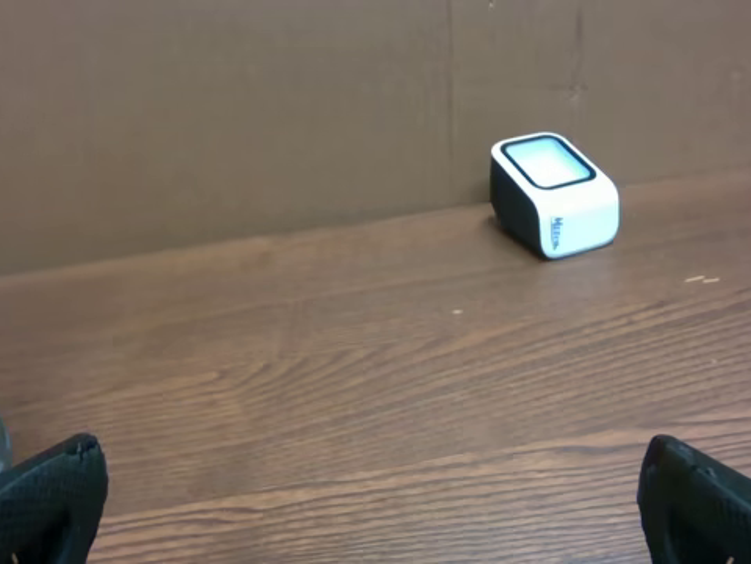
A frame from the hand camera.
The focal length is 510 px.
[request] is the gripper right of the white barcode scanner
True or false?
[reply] false
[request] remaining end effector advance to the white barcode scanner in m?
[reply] 0.379
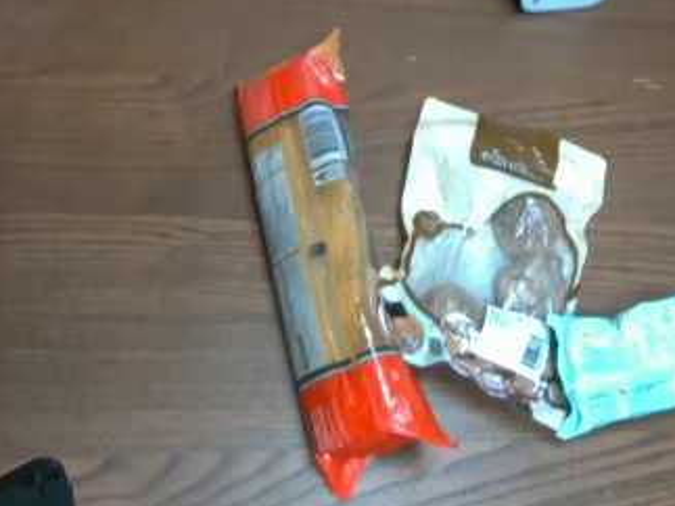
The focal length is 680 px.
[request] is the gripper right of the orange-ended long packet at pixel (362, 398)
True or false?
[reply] true
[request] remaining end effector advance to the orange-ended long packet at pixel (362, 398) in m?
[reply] 0.243
